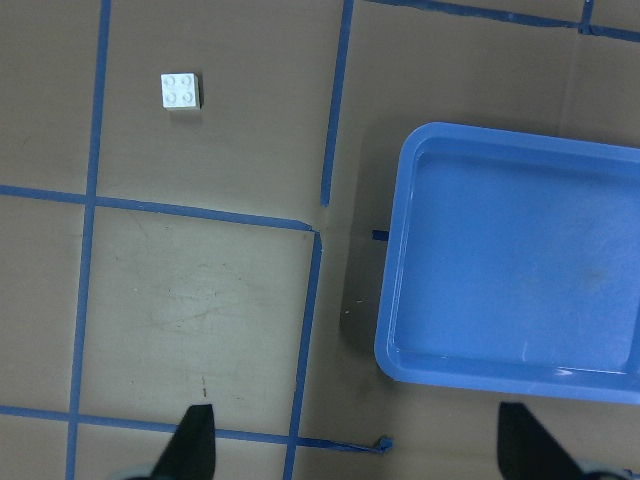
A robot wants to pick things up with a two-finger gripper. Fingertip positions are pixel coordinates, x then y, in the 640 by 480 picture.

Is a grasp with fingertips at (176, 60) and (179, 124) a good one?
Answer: Yes

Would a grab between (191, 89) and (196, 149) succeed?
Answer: No

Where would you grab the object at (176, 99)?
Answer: [[154, 92], [209, 92]]

